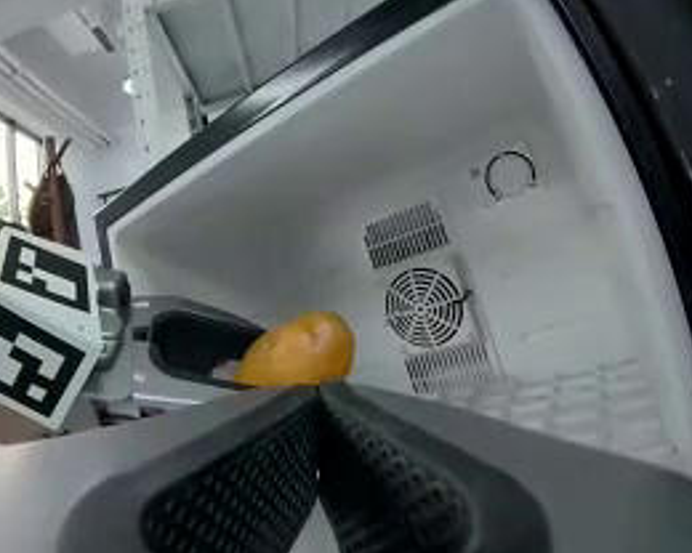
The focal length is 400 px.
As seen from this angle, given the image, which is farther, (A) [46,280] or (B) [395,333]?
(B) [395,333]

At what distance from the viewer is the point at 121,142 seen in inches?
242.94

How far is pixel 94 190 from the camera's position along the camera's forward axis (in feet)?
20.41

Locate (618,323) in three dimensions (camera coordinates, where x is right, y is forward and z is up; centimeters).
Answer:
(22.7, 31.1, -4.7)

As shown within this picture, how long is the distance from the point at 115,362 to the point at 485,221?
0.32m

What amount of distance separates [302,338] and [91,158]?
765.6cm

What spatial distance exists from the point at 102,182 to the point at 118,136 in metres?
0.86

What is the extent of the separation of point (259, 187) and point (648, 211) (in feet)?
0.88

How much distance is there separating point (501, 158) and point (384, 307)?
0.19 meters

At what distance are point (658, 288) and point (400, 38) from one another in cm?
15.7

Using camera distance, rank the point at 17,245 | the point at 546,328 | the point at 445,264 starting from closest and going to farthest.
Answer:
the point at 17,245 < the point at 546,328 < the point at 445,264

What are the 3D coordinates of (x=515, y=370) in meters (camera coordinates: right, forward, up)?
(0.156, 0.368, -0.091)

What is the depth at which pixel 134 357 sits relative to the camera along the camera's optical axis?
232 millimetres

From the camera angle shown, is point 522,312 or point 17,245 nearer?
point 17,245

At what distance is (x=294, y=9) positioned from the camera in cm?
89.9

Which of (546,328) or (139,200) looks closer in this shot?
(139,200)

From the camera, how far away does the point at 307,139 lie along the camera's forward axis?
251mm

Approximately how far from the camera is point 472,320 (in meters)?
0.38

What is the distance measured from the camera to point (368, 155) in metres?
0.32

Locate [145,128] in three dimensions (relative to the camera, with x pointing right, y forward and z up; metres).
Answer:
(-0.396, 0.694, 0.277)

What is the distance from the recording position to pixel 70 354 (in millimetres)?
176

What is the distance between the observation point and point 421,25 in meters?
0.16

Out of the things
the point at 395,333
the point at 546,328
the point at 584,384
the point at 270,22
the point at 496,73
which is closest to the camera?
the point at 496,73
